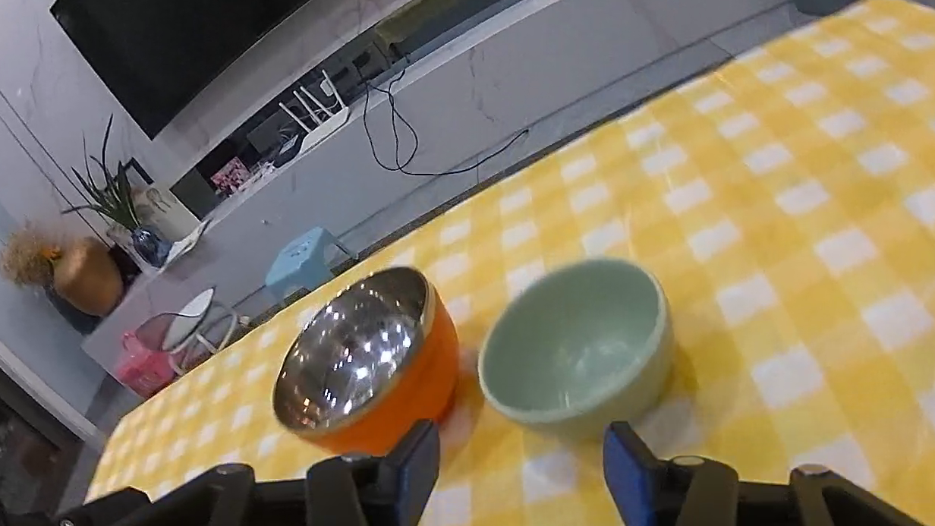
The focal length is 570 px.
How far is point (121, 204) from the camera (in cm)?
173.8
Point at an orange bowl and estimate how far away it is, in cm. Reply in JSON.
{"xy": [368, 360], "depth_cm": 35.5}
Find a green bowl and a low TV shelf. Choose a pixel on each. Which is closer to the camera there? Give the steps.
Green bowl: pixel (577, 349), depth ~ 30.0 cm
Low TV shelf: pixel (455, 45), depth ~ 155.5 cm
Depths: 30.0 < 155.5
Closer: green bowl
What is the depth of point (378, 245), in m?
1.575
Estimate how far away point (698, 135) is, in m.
0.411
